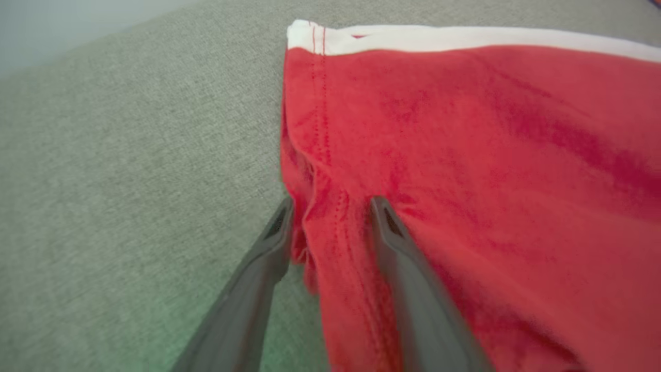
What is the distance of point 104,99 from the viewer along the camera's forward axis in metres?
0.12

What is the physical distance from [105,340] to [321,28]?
18.1 cm

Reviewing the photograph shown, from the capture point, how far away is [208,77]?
125mm

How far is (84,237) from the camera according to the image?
0.09 metres

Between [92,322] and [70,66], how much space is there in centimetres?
13.6

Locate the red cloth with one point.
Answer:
[490,154]

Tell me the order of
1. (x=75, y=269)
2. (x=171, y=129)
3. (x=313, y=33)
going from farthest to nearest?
(x=313, y=33)
(x=171, y=129)
(x=75, y=269)

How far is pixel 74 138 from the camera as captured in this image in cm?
10.5

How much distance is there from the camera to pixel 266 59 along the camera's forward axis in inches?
5.30

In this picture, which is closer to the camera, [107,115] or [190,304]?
[190,304]

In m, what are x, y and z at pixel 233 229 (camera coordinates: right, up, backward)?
(-0.039, -0.013, -0.097)

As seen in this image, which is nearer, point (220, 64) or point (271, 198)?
point (271, 198)

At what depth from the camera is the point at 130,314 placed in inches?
3.27

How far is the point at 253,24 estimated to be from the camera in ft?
0.48

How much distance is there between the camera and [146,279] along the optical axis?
0.287 feet

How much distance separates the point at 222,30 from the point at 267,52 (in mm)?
34

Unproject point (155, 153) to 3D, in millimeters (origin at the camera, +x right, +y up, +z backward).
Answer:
(-77, 19, -106)

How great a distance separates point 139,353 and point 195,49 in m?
0.14
